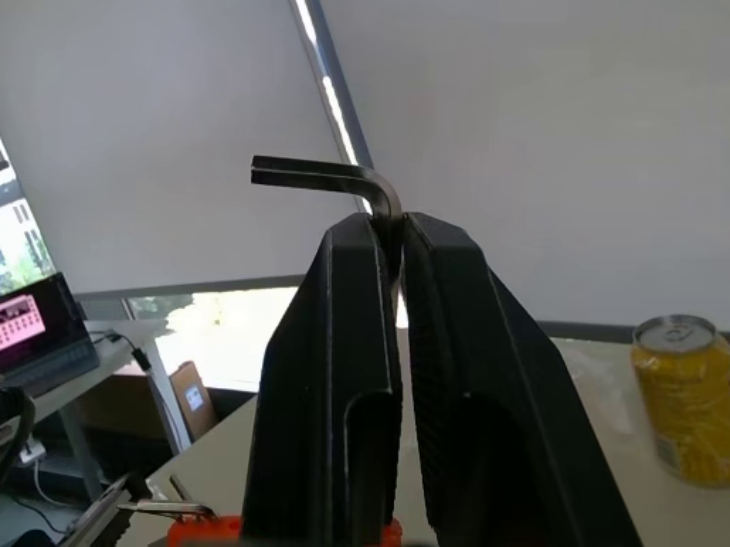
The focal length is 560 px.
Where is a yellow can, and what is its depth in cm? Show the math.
Location: (682, 397)
Edges: (672, 315), (715, 487)
Span in the image = sqrt((715 - 672)^2 + (487 - 315)^2) = 177 px
Physical span ≈ 11.2 cm
Distance from the camera = focal length * physical span / span in the image = 560 * 11.2 / 177 = 35.4 cm
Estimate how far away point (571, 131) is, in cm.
62.3
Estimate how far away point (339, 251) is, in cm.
7.9
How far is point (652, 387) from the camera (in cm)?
37.5
